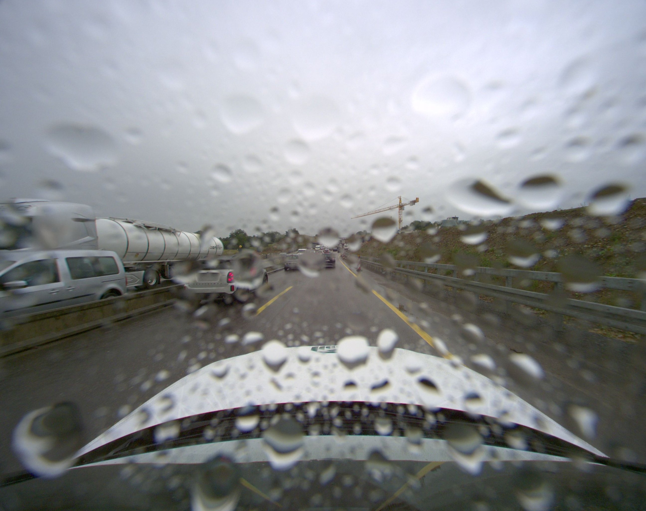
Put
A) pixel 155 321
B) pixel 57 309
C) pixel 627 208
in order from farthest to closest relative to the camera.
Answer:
pixel 627 208, pixel 155 321, pixel 57 309

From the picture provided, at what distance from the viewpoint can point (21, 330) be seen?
4.15 metres

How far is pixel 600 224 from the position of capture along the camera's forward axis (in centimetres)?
1166

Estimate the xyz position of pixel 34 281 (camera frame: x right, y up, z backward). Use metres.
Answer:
(-6.02, -0.56, -4.96)

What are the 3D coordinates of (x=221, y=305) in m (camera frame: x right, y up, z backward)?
(-2.99, -1.42, -6.82)

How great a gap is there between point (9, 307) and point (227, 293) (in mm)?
3911

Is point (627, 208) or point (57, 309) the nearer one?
point (57, 309)

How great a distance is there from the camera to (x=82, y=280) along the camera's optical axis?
235 inches

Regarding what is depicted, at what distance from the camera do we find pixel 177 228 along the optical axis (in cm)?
1488

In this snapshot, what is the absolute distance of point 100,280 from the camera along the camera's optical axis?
20.8ft

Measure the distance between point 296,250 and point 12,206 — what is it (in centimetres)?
1714

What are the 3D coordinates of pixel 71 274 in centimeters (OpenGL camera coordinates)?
(-612, -48, -578)

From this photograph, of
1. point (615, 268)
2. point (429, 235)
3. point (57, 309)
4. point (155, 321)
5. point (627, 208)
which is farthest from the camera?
point (429, 235)

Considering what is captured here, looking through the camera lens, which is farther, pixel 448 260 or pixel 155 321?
pixel 448 260

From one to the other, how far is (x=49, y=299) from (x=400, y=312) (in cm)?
801

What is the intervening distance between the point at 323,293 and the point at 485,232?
18.3 m

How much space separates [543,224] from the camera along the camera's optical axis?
15165 mm

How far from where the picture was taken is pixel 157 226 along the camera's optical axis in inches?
518

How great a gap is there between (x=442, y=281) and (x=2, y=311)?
37.8 ft

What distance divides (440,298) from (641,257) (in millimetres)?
7406

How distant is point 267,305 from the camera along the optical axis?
24.6 ft

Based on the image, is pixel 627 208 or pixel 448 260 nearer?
pixel 627 208

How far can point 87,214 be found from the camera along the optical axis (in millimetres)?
9196
